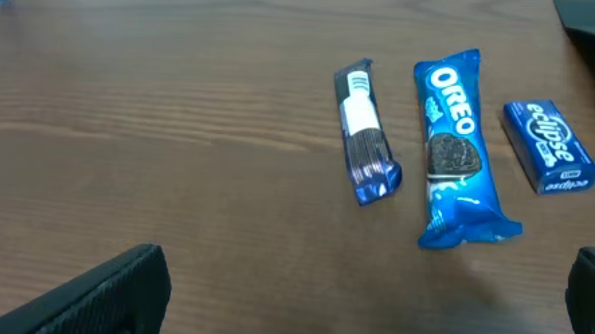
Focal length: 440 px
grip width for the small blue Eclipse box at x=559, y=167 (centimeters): 4
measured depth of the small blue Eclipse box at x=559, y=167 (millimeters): 286
